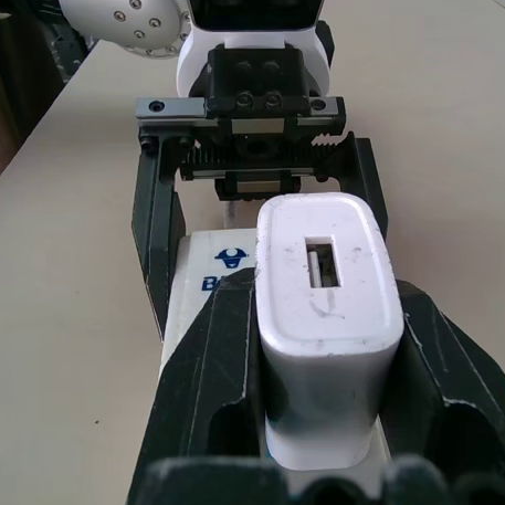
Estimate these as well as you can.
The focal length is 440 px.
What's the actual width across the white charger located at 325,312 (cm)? 2.2 cm
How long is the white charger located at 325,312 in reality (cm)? 5.5 cm
